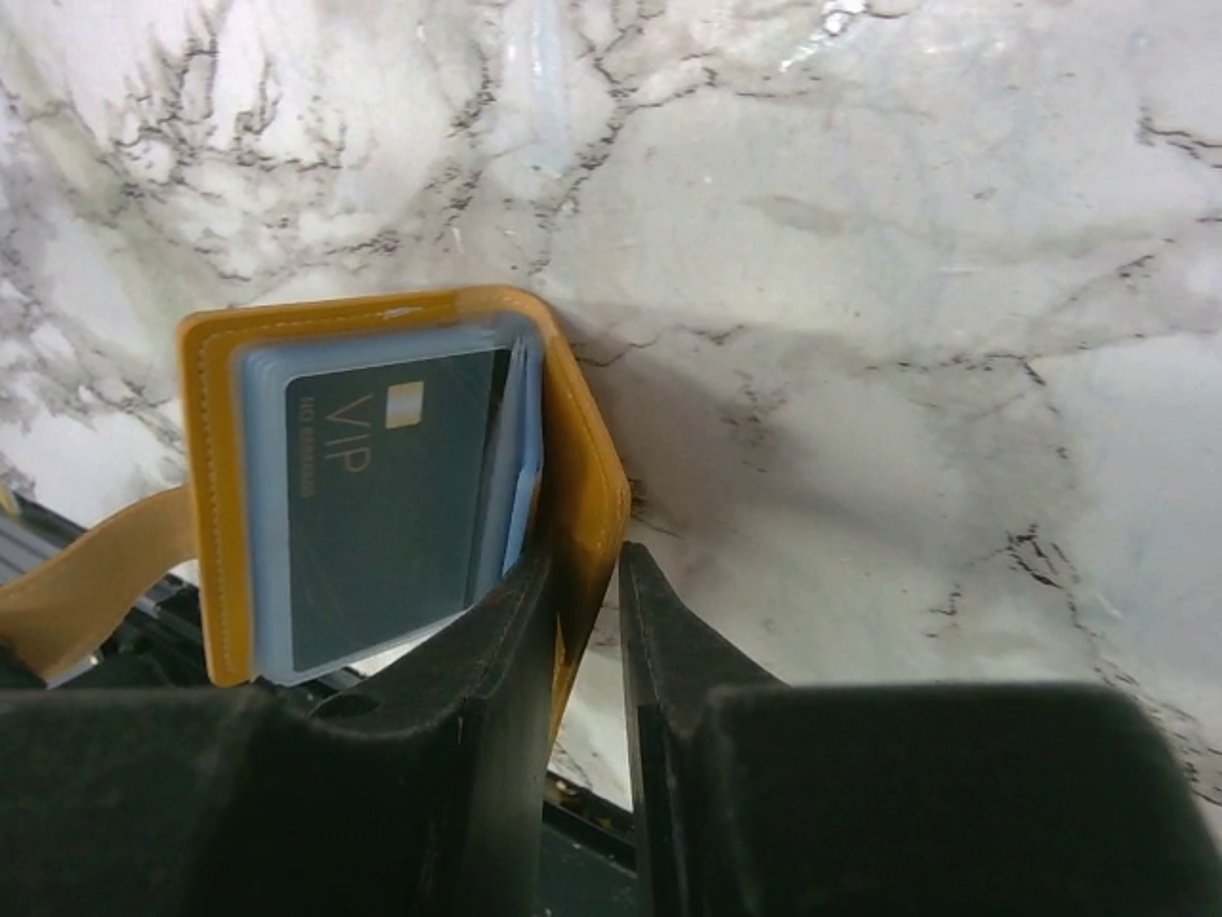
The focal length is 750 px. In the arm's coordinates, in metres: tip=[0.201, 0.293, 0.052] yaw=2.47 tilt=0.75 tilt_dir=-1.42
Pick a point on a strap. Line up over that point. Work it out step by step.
Strap: pixel (69, 602)
Going straight down, the gripper lands at: (586, 561)
Offset right in the picture ≈ -0.073 m
Offset up in the picture ≈ -0.001 m
Picture right, in the arm's axes = (cos(yaw), sin(yaw)) = (cos(2.47), sin(2.47)) = (-0.783, 0.622)
Picture up, in the arm's axes = (-sin(yaw), cos(yaw)) = (-0.622, -0.783)
Move = offset right × picture right + offset up × picture up = -0.073 × (-0.783, 0.622) + (-0.001) × (-0.622, -0.783) = (0.058, -0.045) m
New position = tip + move = (0.201, 0.293) + (0.058, -0.045) = (0.259, 0.248) m
Length of the move = √(0.058² + (-0.045)²) = 0.073 m
Lined up already (within 0.02 m)? 0.073 ≥ 0.02, so no
